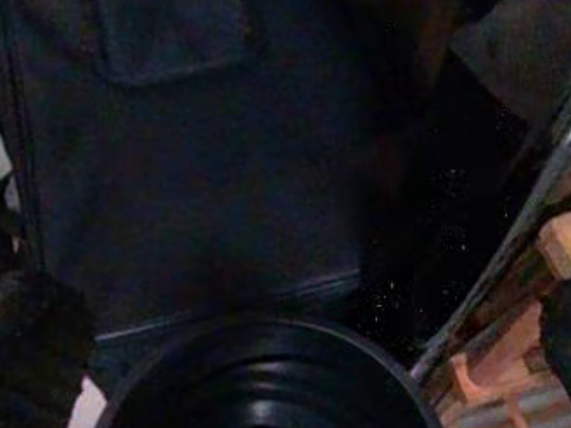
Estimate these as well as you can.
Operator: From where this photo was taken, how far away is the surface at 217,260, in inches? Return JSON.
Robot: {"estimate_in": 21.1}
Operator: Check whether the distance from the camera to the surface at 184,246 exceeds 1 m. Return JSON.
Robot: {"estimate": false}
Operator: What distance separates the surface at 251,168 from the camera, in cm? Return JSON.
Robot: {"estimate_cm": 57.9}
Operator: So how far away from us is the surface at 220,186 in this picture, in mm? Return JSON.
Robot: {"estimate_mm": 570}
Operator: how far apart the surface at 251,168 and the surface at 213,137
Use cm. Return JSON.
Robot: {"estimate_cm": 4.6}
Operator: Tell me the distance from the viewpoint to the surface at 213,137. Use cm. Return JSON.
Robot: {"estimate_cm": 59.6}
